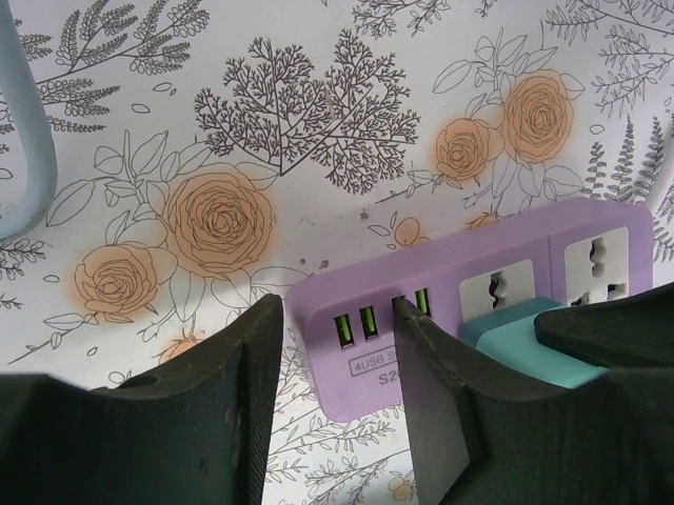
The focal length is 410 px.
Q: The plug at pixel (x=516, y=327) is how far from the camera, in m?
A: 0.144 metres
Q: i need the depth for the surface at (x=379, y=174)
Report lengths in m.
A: 0.169 metres
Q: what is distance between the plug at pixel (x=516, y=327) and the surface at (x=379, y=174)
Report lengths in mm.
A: 78 millimetres
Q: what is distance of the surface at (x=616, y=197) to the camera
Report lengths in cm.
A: 21.1 centimetres
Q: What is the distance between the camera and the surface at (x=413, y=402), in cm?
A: 10.7 centimetres
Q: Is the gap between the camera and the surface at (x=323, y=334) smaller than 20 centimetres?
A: yes
